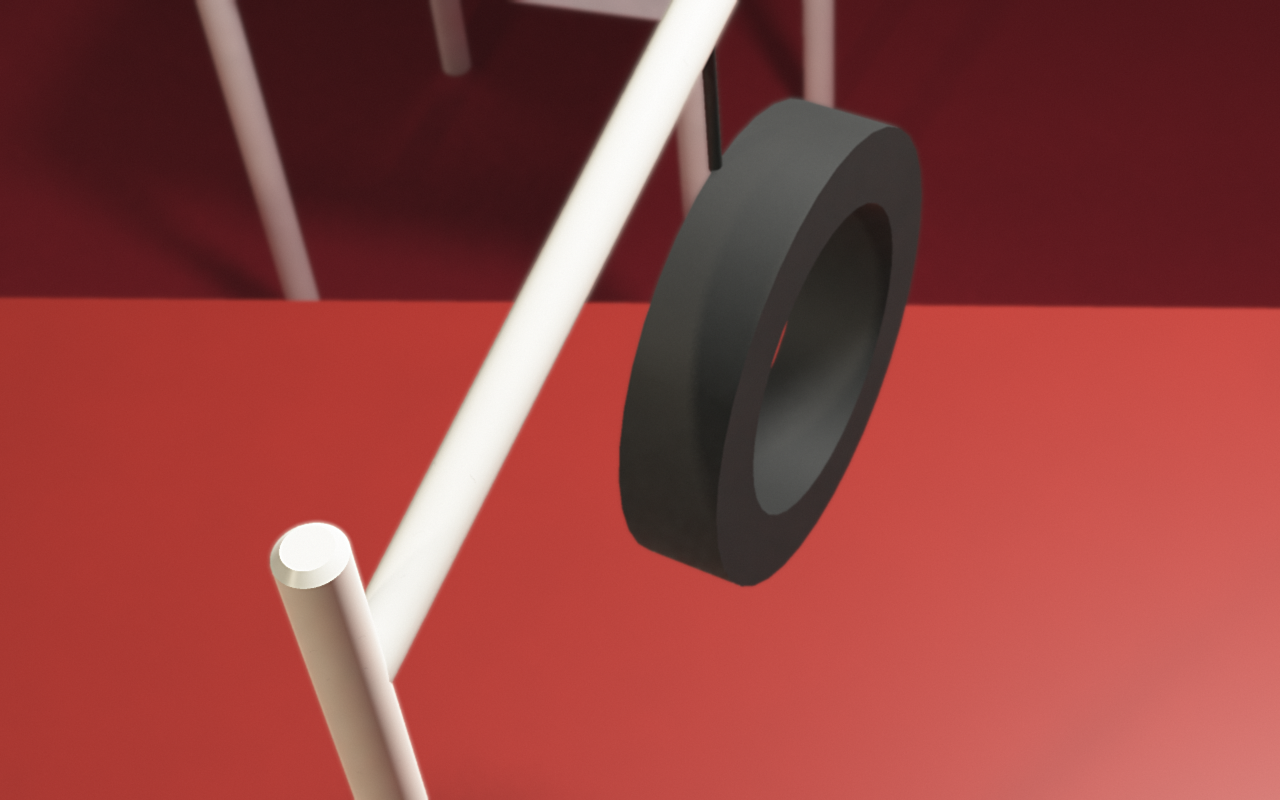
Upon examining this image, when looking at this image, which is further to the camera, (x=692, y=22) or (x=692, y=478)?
(x=692, y=478)

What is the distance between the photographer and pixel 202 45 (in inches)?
83.21

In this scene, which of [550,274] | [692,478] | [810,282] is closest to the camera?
[550,274]

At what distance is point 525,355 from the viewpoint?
36.8 centimetres

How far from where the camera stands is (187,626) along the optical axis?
2.345 feet

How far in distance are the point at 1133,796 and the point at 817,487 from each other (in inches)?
8.47

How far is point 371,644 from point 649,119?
0.374ft

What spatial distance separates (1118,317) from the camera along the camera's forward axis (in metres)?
0.78

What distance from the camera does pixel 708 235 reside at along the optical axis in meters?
0.42

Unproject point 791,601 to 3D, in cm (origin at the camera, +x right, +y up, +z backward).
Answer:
(5.3, -7.0, -70.3)

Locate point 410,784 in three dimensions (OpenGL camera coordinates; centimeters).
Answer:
(-4.3, -7.2, -37.5)

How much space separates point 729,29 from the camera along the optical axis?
6.781 ft

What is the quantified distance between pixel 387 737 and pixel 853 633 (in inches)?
13.92

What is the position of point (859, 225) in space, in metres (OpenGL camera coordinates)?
(0.053, 0.042, -0.485)

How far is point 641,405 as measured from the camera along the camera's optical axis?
1.401 ft

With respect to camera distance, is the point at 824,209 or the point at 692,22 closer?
the point at 692,22

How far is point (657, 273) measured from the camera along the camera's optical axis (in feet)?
6.06

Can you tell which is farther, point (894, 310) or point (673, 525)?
point (894, 310)

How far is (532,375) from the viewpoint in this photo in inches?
14.52

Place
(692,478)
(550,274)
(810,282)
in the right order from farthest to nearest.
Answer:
(810,282) → (692,478) → (550,274)

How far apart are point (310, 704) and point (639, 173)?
0.36m

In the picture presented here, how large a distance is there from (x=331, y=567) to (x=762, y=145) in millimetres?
158

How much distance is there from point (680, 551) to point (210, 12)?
1.18 m
